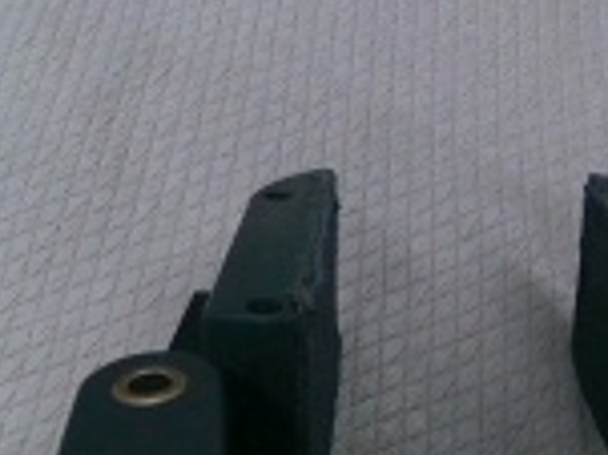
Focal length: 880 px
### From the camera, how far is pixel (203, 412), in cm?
6.8 cm

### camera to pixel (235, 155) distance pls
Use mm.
127 mm

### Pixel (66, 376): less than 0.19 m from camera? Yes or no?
yes

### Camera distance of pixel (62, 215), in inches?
4.9 in

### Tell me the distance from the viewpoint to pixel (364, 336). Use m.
0.112 m

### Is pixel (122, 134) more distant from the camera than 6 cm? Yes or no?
yes

